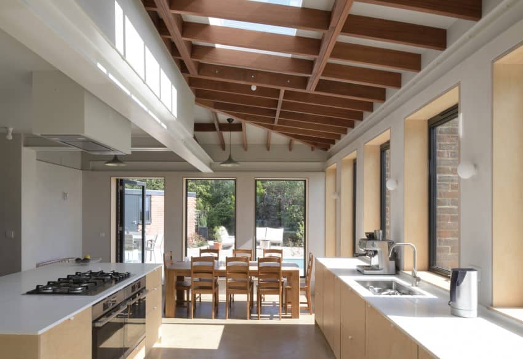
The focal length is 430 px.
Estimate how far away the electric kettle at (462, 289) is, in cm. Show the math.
Edges: (463, 267), (462, 317)
Physical size ≈ 30.5 cm
Size in the image = √((463 - 462)² + (317 - 267)²) = 50 px
Depth = focal length · physical size / size in the image = 430 · 30.5 / 50 = 262.3 cm
